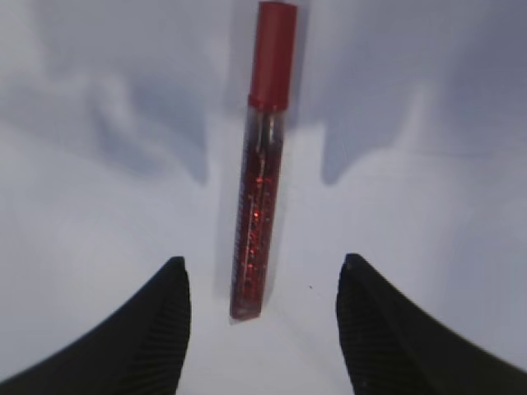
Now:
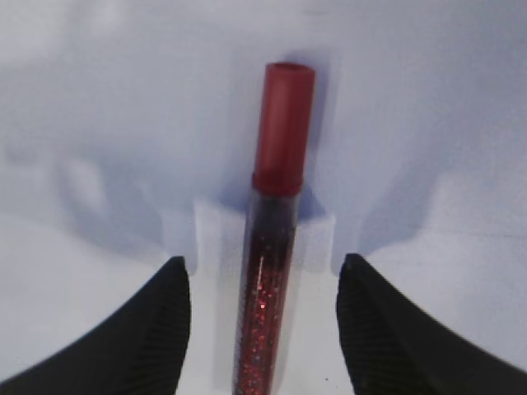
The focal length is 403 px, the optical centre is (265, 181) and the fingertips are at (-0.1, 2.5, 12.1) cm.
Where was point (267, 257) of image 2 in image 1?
[261, 163]
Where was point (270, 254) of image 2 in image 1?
[263, 163]
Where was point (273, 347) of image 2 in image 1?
[266, 247]
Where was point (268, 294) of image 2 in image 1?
[261, 198]
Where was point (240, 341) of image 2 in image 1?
[238, 243]
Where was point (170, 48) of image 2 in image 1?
out of view
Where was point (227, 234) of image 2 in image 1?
[229, 139]
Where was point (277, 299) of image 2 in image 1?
[268, 203]
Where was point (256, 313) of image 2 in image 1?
[251, 216]
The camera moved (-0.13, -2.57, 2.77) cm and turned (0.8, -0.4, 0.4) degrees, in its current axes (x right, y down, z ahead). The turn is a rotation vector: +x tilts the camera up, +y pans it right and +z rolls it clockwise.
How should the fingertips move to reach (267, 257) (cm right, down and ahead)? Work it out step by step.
Match in image 1: (261, 163)
Lens distortion: small
Corrected for the turn = (261, 163) rotated by (-0.8, 0.4, -0.4) degrees = (264, 169)
Disparity in y = 169 - 257 = -88 px
Pixels from centre = 169 - 181 = -12 px
Depth = (focal length * move down - pixels from centre * move ahead) / disparity = (403 * (-2.57) - (-12) * 2.77) / (-88) = (-1035.71 - (-33.24)) / (-88) = -1002.47 / (-88) = 11.4 cm
Right of the camera = (x - centre x) * depth / focal length = (267 - 265) * 11.4 / 403 = 0.1 cm
Down from the camera = (y - centre y) * depth / focal length = (257 - 181) * 11.4 / 403 = 2.1 cm
From the fingertips = (right, down, depth) - fingertips = (0.1, 2.1, 11.4) - (-0.1, 2.5, 12.1) = (0.2, -0.4, -0.7) cm
Between the fingers? yes
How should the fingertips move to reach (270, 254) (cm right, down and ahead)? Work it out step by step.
Match in image 1: (263, 163)
Lens distortion: small
Corrected for the turn = (263, 163) rotated by (-0.8, 0.4, -0.4) degrees = (266, 169)
Disparity in y = 169 - 254 = -85 px
Pixels from centre = 169 - 181 = -12 px
Depth = (focal length * move down - pixels from centre * move ahead) / disparity = (403 * (-2.57) - (-12) * 2.77) / (-85) = (-1035.71 - (-33.24)) / (-85) = -1002.47 / (-85) = 11.8 cm
Right of the camera = (x - centre x) * depth / focal length = (270 - 265) * 11.8 / 403 = 0.1 cm
Down from the camera = (y - centre y) * depth / focal length = (254 - 181) * 11.8 / 403 = 2.1 cm
From the fingertips = (right, down, depth) - fingertips = (0.1, 2.1, 11.8) - (-0.1, 2.5, 12.1) = (0.2, -0.4, -0.3) cm
Between the fingers? yes
